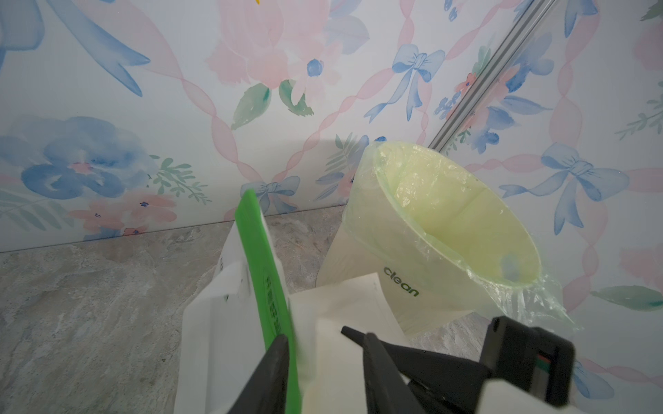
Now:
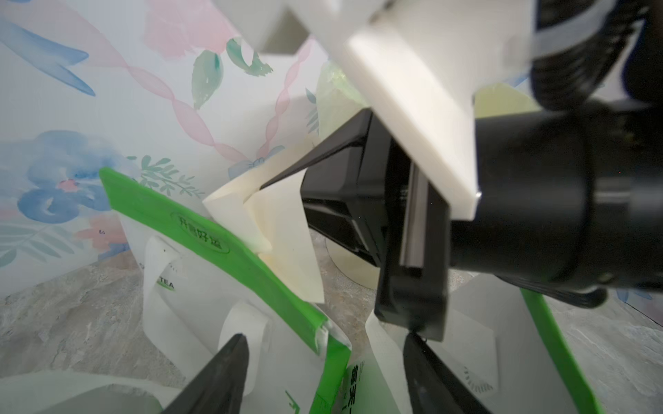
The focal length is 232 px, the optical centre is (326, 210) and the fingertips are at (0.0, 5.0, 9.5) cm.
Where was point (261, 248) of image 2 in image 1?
[311, 374]
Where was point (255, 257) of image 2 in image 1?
[294, 374]
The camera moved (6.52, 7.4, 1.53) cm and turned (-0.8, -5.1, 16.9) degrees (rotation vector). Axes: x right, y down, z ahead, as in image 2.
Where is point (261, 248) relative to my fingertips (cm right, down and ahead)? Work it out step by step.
Same point in image 1: (311, 374)
Lens distortion: small
With the camera's turn undone = (311, 374) rotated by (0.8, 5.1, -16.9) degrees = (379, 365)
Disparity in x = 379 - 261 = 118 px
Pixels from centre = 379 - 326 = 53 px
Depth = (focal length * move right - pixels from centre * move ahead) / disparity = (232 * 6.52 - 53 * 1.53) / 118 = (1512.64 - 81.09) / 118 = 1431.55 / 118 = 12.1 cm
Right of the camera = (x - centre x) * depth / focal length = (261 - 326) * 12.1 / 232 = -3.4 cm
Down from the camera = (y - centre y) * depth / focal length = (248 - 210) * 12.1 / 232 = 2.0 cm
From the fingertips = (right, down, depth) - fingertips = (-3.4, 2.0, 12.1) - (0.0, 5.0, 9.5) = (-3.4, -3.0, 2.6) cm
Would the fingertips close on that exact spot? no
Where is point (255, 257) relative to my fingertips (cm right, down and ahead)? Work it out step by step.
Same point in image 1: (294, 374)
Lens distortion: small
With the camera's turn undone = (294, 374) rotated by (0.8, 5.1, -16.9) degrees = (363, 369)
Disparity in y = 369 - 257 = 112 px
Pixels from centre = 369 - 210 = 159 px
Depth = (focal length * move down - pixels from centre * move ahead) / disparity = (232 * 7.4 - 159 * 1.53) / 112 = (1716.8 - 243.27) / 112 = 1473.53 / 112 = 13.2 cm
Right of the camera ~ -4.1 cm
Down from the camera ~ 2.5 cm
From the fingertips = (right, down, depth) - fingertips = (-4.1, 2.5, 13.2) - (0.0, 5.0, 9.5) = (-4.1, -2.5, 3.7) cm
Would the fingertips close on that exact spot? no
